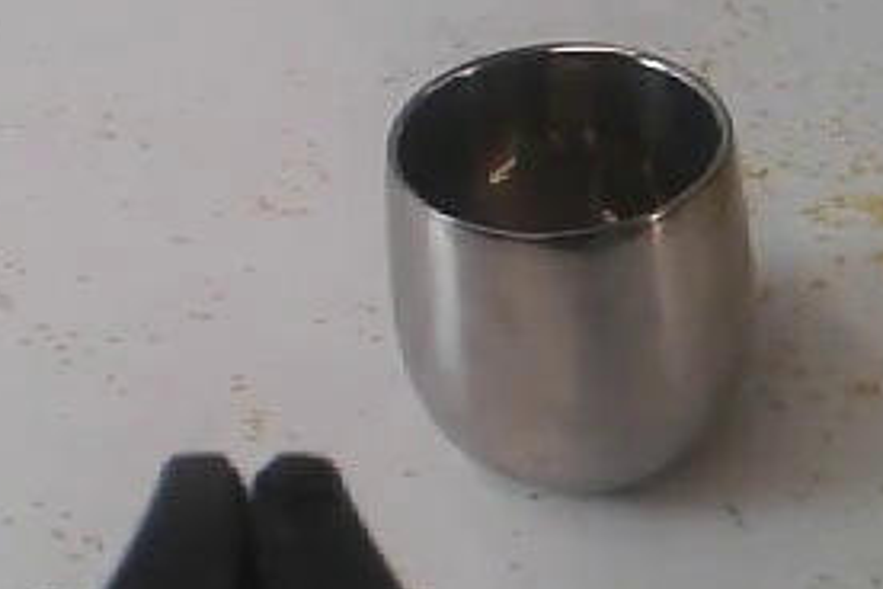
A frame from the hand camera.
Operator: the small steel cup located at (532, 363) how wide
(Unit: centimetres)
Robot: 6.9
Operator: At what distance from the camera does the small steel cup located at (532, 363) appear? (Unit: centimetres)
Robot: 29.7
